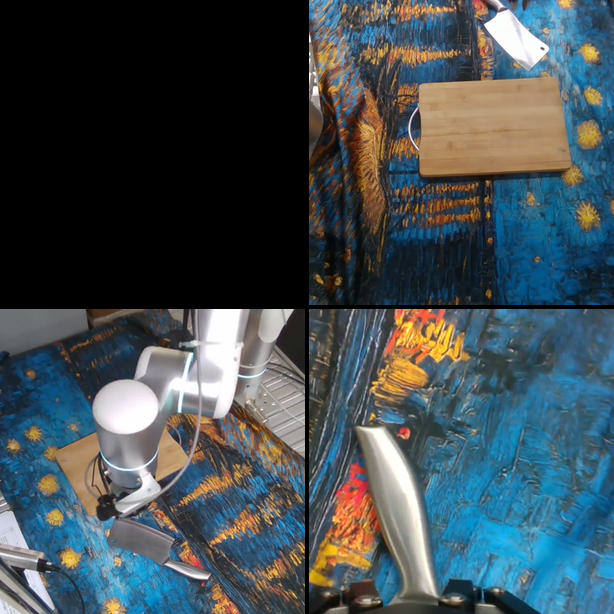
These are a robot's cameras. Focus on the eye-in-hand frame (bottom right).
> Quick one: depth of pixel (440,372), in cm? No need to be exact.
Around 31 centimeters.
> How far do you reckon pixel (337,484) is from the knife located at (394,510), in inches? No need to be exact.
Looks like 2 inches.
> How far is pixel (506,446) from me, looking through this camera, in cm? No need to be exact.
About 31 centimeters from the camera.
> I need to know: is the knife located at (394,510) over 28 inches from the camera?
nope
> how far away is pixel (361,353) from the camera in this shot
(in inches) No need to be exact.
Approximately 12 inches.
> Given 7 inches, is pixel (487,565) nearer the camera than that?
nope
